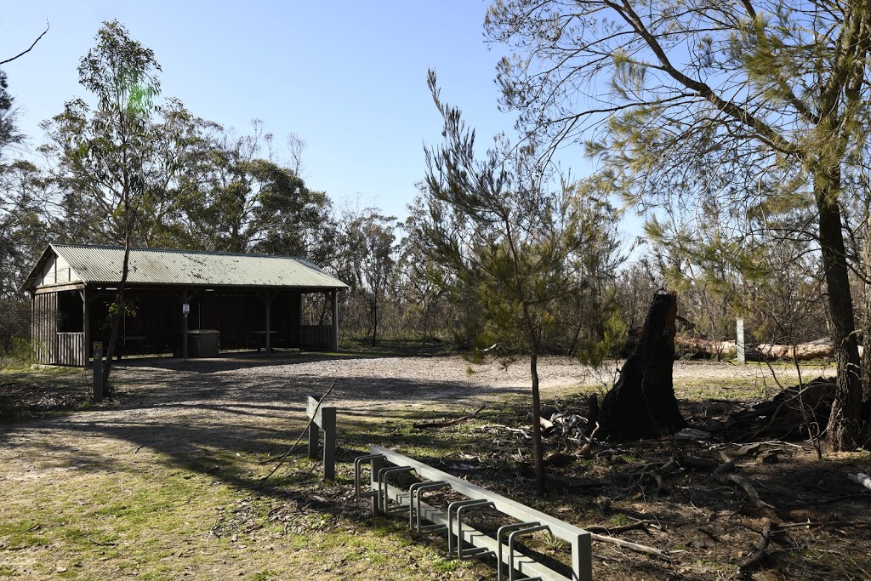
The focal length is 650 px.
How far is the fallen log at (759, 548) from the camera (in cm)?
394.6
